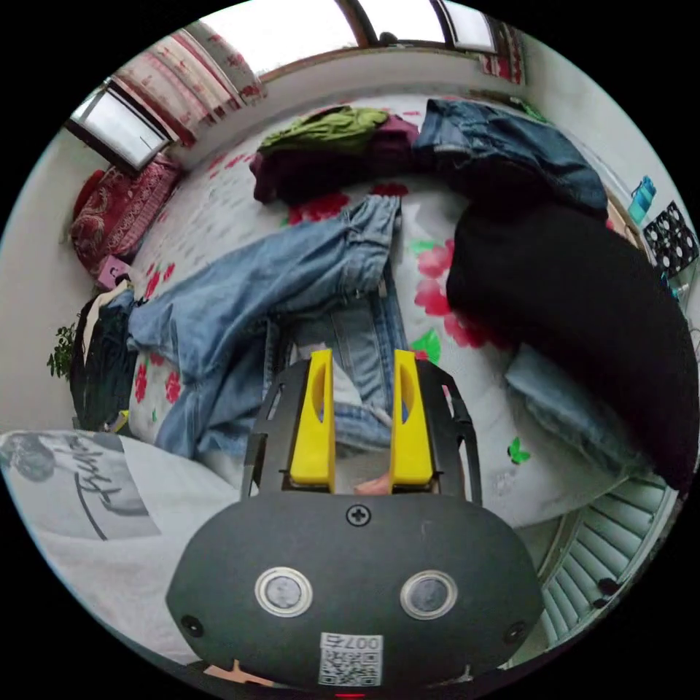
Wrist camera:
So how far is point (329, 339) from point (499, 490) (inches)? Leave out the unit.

11.7

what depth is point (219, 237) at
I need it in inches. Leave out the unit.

16.8

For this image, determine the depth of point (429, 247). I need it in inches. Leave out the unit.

10.8

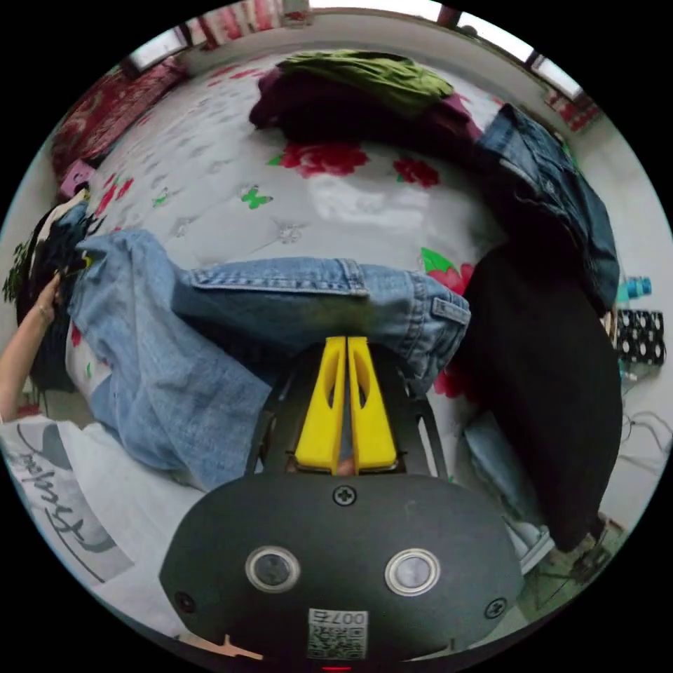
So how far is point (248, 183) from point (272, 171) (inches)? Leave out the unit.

1.5

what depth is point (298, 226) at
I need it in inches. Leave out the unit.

8.4

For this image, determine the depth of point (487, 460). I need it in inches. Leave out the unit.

6.6

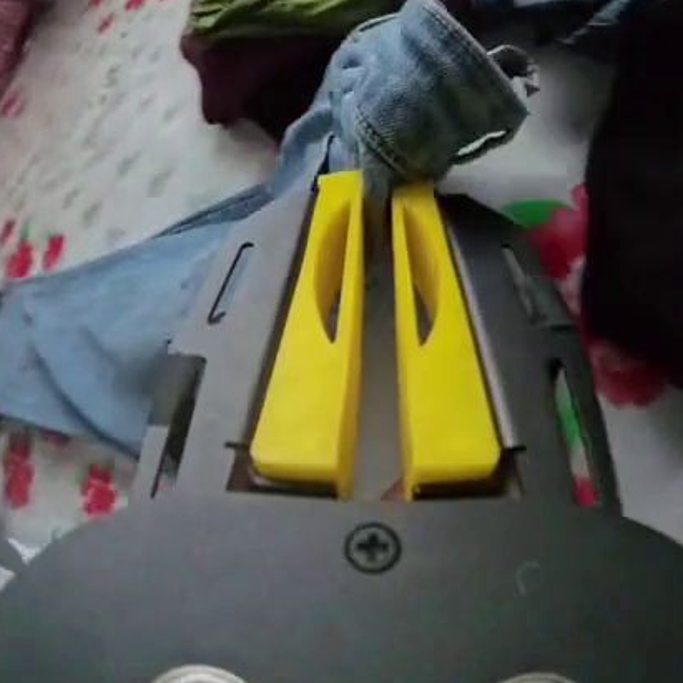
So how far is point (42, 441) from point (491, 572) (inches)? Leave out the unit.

29.1

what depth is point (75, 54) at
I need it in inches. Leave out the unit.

38.5

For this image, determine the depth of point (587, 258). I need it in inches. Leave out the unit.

12.4

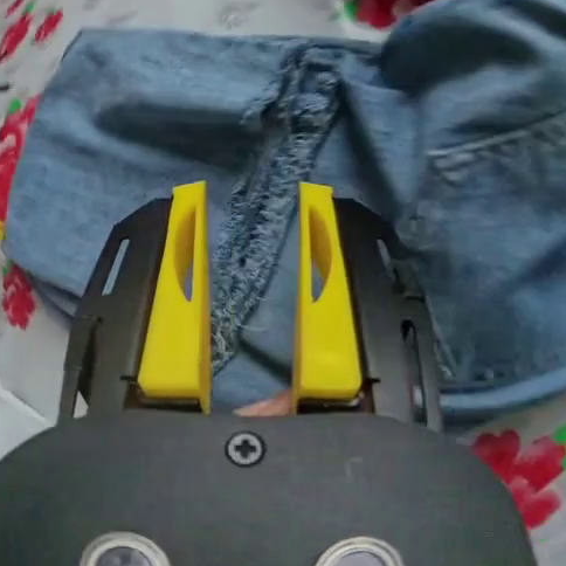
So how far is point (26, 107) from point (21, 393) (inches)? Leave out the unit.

14.7

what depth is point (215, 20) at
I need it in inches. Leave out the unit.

9.5

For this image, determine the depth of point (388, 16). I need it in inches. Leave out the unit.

7.9

